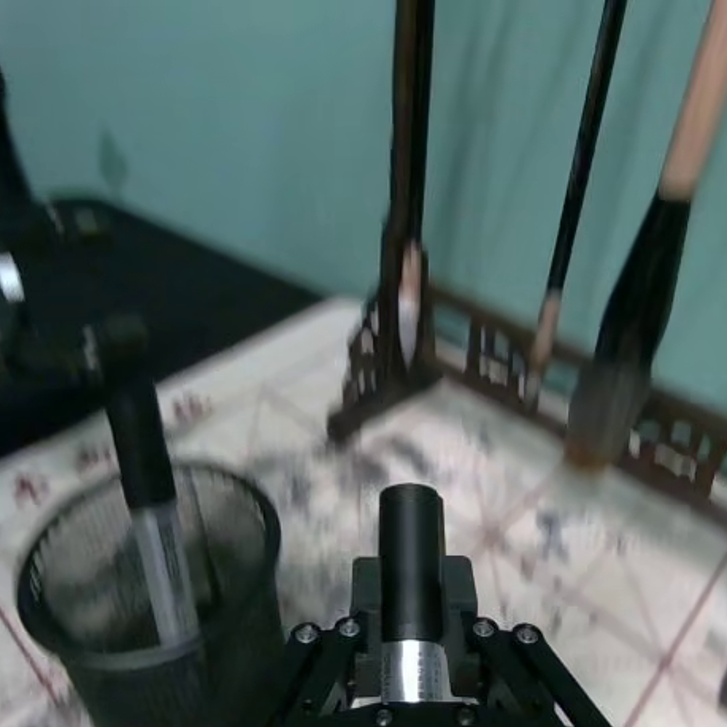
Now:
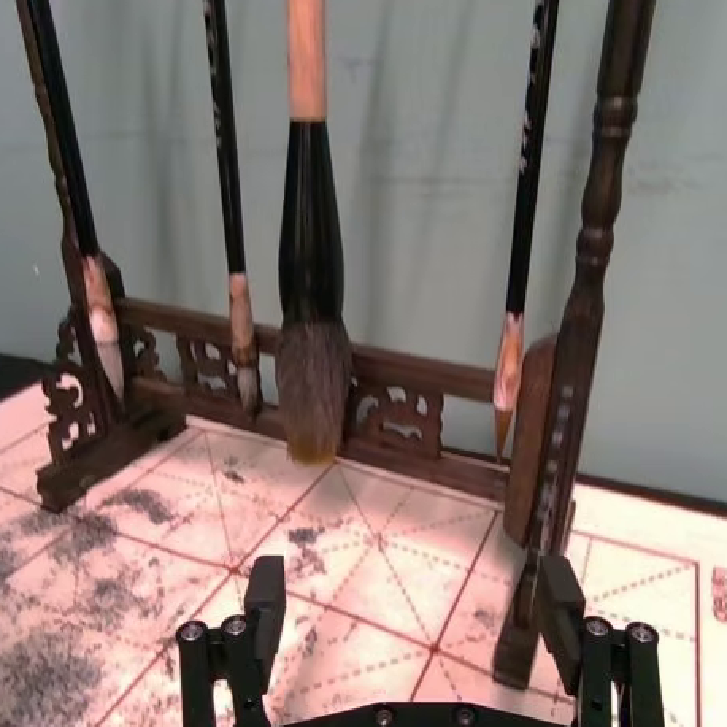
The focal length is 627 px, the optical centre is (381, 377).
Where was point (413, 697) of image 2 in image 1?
[643, 703]
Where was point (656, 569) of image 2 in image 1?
out of view
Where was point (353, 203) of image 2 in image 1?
hidden
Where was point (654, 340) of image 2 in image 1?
out of view
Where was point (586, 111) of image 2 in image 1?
out of view
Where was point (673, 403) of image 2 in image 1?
out of view
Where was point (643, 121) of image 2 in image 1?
out of view
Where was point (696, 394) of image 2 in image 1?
out of view
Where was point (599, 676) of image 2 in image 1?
on the gripper
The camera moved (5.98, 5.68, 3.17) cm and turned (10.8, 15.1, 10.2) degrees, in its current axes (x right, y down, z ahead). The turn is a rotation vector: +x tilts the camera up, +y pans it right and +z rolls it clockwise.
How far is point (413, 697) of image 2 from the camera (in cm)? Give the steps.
Match in image 1: (643, 703)
Lens distortion: small
Without the rotation = (643, 703) rotated by (-10.8, -15.1, -10.2) degrees = (547, 792)
Disparity in x = 547 - 413 = 134 px
Pixels from centre = 547 - 381 = 166 px
Depth = (focal length * move right - pixels from centre * move ahead) / disparity = (627 * 5.98 - 166 * 3.17) / 134 = (3749.46 - 526.22) / 134 = 3223.24 / 134 = 24.1 cm
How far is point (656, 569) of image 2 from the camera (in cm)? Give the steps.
Match in image 1: out of view, so can't triangulate
Estimated depth ~ 29.3 cm
